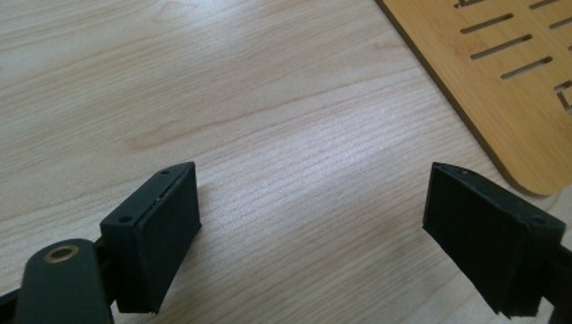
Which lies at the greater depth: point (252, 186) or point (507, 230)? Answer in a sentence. The farther one is point (252, 186).
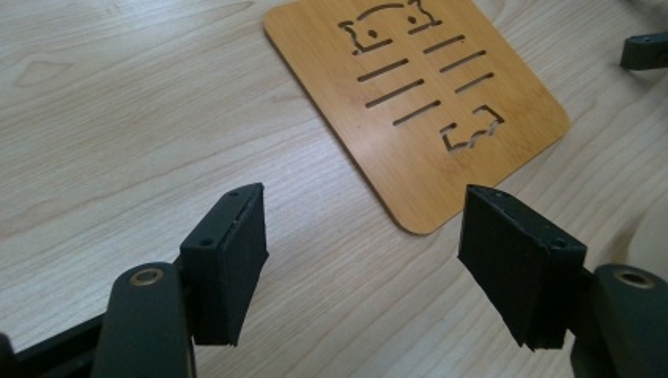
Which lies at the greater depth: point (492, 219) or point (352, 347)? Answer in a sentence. The farther one is point (352, 347).
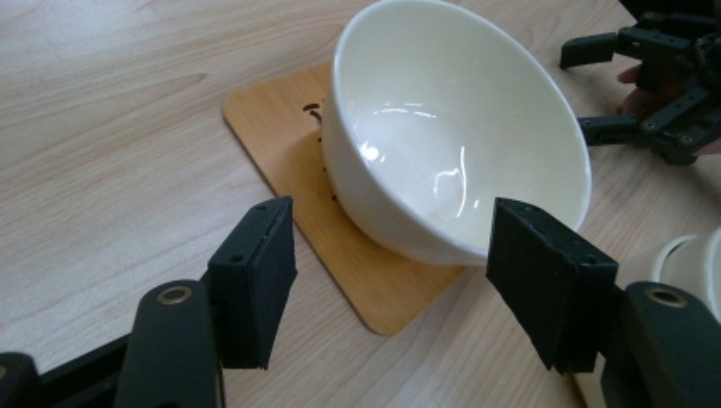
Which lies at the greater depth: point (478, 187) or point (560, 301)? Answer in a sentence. The farther one is point (478, 187).
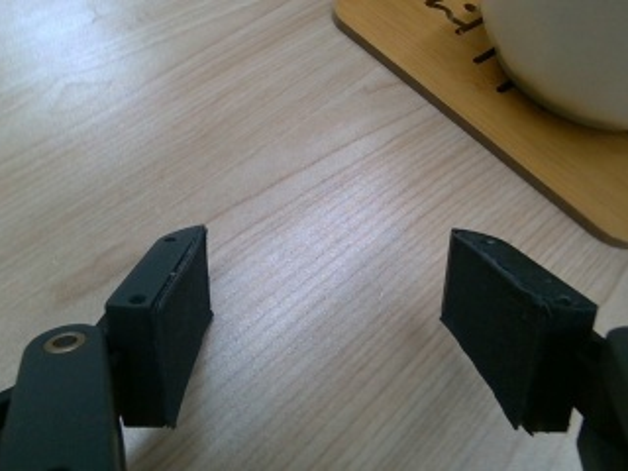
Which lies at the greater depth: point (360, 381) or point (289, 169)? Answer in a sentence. The farther one is point (289, 169).
